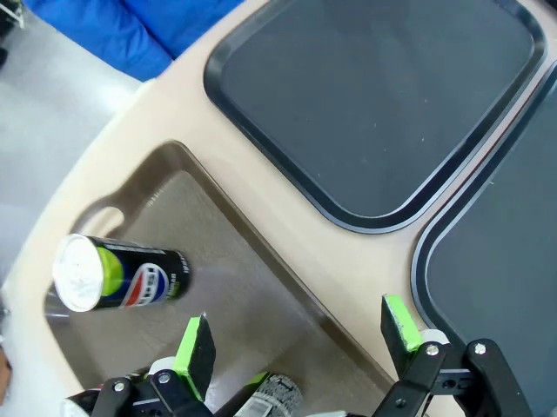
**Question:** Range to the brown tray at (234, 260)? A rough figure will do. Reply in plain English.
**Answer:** The z-distance from the camera to the brown tray at (234, 260) is 274mm.

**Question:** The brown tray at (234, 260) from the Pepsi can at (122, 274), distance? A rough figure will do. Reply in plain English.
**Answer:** In the real scene, the brown tray at (234, 260) and the Pepsi can at (122, 274) are separated by 108mm, point to point.

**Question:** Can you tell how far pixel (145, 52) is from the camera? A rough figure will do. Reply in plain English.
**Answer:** The distance between the lens and pixel (145, 52) is 490mm.

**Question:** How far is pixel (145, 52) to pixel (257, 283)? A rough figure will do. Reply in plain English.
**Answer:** The estimated distance from pixel (257, 283) to pixel (145, 52) is 475mm.

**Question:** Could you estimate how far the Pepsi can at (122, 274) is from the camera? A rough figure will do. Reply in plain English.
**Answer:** The estimated depth of the Pepsi can at (122, 274) from the camera is 186mm.

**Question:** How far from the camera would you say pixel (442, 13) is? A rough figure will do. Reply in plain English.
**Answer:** The estimated depth of pixel (442, 13) from the camera is 257mm.

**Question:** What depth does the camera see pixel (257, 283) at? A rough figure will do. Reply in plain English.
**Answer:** The depth of pixel (257, 283) is 266mm.

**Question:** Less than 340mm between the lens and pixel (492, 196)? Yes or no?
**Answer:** yes

